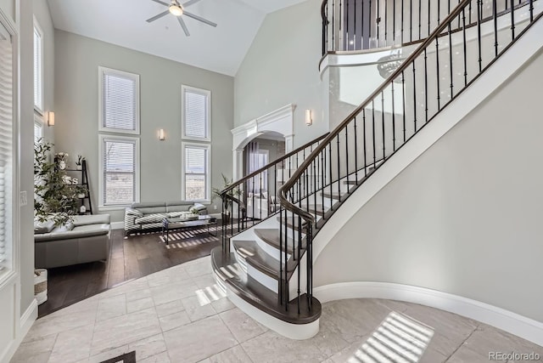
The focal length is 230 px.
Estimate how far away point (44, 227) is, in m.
3.252
